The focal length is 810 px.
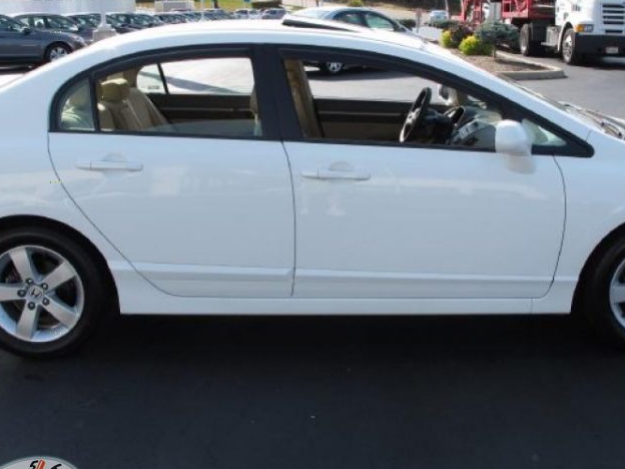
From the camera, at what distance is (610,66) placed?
75.6 ft

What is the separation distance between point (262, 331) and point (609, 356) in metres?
1.85

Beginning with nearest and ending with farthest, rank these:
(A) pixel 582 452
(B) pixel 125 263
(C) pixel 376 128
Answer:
1. (A) pixel 582 452
2. (B) pixel 125 263
3. (C) pixel 376 128

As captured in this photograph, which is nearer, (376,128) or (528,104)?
(528,104)

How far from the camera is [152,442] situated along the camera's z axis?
345 centimetres

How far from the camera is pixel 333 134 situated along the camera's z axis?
493 cm

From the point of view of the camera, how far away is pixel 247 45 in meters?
4.02

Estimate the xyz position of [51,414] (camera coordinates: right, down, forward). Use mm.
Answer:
(-1156, 795, 3683)

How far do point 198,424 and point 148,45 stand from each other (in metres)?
1.86

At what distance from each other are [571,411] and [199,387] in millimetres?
1715

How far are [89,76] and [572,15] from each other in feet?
70.0

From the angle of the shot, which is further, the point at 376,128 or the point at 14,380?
the point at 376,128

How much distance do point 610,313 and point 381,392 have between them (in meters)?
1.26

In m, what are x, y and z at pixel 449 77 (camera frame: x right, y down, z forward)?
(0.68, -0.78, 3.99)

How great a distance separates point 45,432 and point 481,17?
31134 millimetres

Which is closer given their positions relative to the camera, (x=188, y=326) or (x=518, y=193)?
(x=518, y=193)

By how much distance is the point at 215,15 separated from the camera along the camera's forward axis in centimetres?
4665

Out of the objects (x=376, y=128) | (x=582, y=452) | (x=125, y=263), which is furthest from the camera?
(x=376, y=128)

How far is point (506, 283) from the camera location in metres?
4.01

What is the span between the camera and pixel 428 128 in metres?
4.49

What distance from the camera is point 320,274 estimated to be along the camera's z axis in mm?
3975

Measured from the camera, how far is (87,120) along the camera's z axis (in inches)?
157

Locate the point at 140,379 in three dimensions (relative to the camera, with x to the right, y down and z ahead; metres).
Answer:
(-0.83, 0.70, 4.02)
